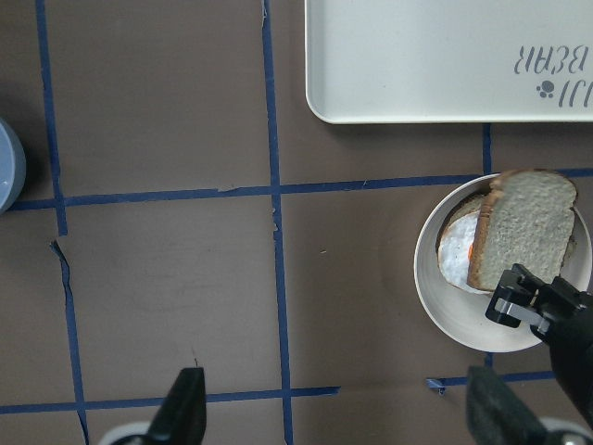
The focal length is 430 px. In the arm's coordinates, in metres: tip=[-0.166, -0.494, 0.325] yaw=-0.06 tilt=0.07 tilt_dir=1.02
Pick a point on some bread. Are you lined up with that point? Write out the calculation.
Bread: at (525, 220)
Where the gripper would land: (302, 260)
Gap right in the image: about 0.233 m
Gap up in the image: about 0.044 m
Image right, in the arm's axes = (cos(yaw), sin(yaw)) = (cos(-0.06), sin(-0.06)) = (0.998, -0.060)
Image up, in the arm's axes = (-sin(yaw), cos(yaw)) = (0.060, 0.998)
Move = gap right * image right + gap up * image up = 0.233 * (0.998, -0.060) + 0.044 * (0.060, 0.998) = (0.235, 0.030) m
Goal = tip + move = (-0.166, -0.494) + (0.235, 0.030) = (0.069, -0.464) m
Distance to move = sqrt(0.235^2 + 0.030^2) = 0.237 m
Lined up (within 0.02 m)? 0.237 >= 0.02, so no
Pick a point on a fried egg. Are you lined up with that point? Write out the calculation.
Fried egg: at (456, 245)
Where the gripper would land: (302, 260)
Gap right in the image: about 0.167 m
Gap up in the image: about 0.017 m
Image right, in the arm's axes = (cos(yaw), sin(yaw)) = (cos(-0.06), sin(-0.06)) = (0.998, -0.060)
Image up, in the arm's axes = (-sin(yaw), cos(yaw)) = (0.060, 0.998)
Move = gap right * image right + gap up * image up = 0.167 * (0.998, -0.060) + 0.017 * (0.060, 0.998) = (0.168, 0.007) m
Goal = tip + move = (-0.166, -0.494) + (0.168, 0.007) = (0.002, -0.487) m
Distance to move = sqrt(0.168^2 + 0.007^2) = 0.168 m
Lined up (within 0.02 m)? 0.168 >= 0.02, so no
